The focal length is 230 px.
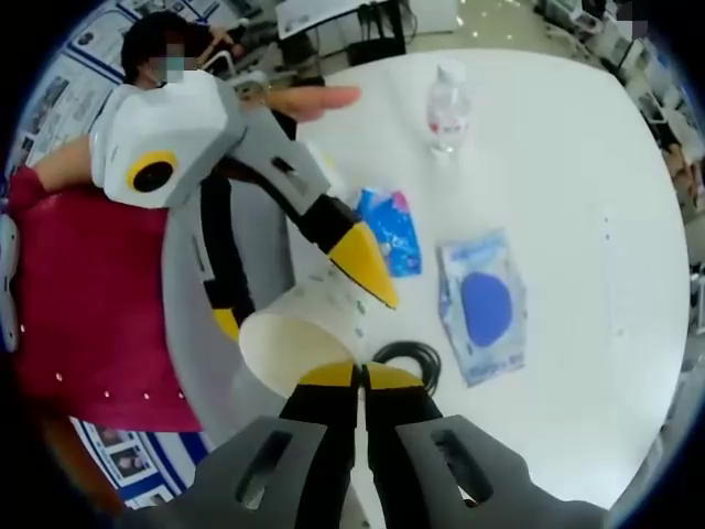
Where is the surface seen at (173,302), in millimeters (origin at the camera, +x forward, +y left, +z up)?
(246, 253, -58)

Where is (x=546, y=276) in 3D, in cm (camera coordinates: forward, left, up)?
(28.4, -30.3, -2.5)

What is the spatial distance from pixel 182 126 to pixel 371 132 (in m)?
0.371

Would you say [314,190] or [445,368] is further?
[445,368]

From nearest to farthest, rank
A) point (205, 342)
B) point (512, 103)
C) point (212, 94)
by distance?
point (212, 94)
point (205, 342)
point (512, 103)

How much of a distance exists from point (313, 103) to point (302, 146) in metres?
0.044

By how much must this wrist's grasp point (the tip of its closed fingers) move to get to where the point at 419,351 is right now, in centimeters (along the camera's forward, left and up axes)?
(19.0, -8.0, -7.8)

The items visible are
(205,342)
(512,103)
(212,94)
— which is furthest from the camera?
(512,103)

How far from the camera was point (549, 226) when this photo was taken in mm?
288

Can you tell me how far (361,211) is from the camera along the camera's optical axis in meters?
0.334

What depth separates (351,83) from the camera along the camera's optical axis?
0.402 m

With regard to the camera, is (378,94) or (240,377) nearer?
(240,377)

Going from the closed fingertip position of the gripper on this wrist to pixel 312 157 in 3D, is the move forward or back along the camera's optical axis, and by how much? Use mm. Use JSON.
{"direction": "back", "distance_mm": 24}

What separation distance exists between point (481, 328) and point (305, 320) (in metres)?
0.290

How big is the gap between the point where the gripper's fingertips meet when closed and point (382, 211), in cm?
24.3

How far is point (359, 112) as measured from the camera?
1.274 feet

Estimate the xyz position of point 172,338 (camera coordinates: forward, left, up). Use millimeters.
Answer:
(239, 259, -110)

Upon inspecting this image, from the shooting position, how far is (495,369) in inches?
10.74

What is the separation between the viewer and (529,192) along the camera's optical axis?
302mm

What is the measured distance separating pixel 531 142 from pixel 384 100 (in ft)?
0.966

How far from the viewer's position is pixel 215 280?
13.5 centimetres

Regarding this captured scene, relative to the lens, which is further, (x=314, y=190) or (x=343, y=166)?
(x=343, y=166)

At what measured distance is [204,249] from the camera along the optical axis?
12.8 centimetres

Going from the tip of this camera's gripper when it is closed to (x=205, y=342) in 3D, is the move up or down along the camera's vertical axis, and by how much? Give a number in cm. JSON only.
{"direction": "down", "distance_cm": 6.9}

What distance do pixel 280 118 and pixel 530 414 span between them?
20.29 inches

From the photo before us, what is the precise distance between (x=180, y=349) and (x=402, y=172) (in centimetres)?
43.9

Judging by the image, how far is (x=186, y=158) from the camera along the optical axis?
0.081 m
